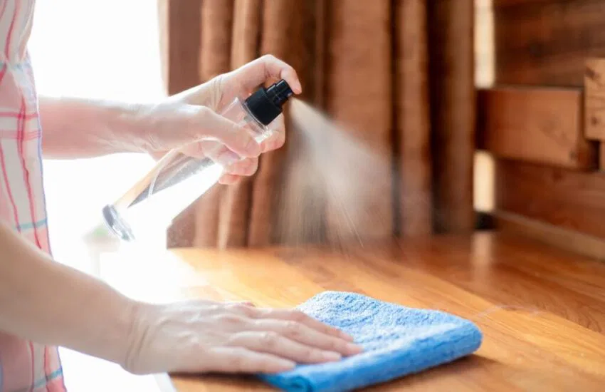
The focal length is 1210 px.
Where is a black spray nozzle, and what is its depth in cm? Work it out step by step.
Position in the image: (269, 101)
Edges: (253, 115), (288, 85)
Span in pixels = sqrt((288 - 253)^2 + (115 - 85)^2) = 46 px
Actual span ≈ 3.8 cm
Distance = focal length * actual span / span in pixels = 1210 * 3.8 / 46 = 100.0 cm
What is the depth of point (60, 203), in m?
1.35
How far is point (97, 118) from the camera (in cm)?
103.4
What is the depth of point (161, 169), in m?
1.02
